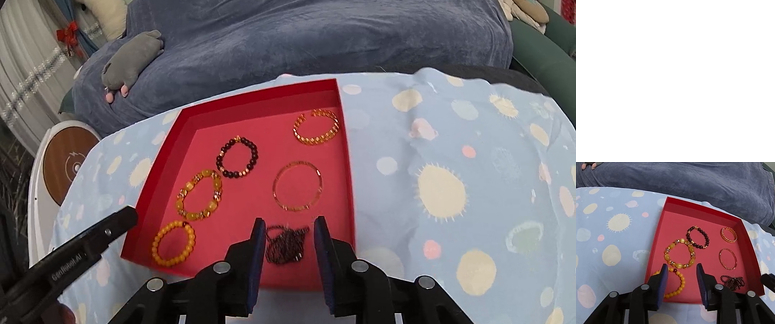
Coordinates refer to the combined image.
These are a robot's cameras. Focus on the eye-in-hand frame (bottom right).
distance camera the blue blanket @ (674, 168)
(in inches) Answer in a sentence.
The z-distance from the camera to the blue blanket @ (674, 168) is 26.9 inches.
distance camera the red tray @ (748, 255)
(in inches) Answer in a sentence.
The z-distance from the camera to the red tray @ (748, 255) is 9.5 inches.
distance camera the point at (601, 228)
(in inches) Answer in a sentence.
The z-distance from the camera to the point at (601, 228) is 9.0 inches.
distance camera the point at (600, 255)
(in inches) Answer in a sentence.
The z-distance from the camera to the point at (600, 255) is 7.5 inches.
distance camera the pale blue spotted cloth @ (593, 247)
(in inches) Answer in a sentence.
The z-distance from the camera to the pale blue spotted cloth @ (593, 247) is 7.7 inches.
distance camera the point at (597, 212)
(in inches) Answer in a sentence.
The z-distance from the camera to the point at (597, 212) is 9.9 inches.
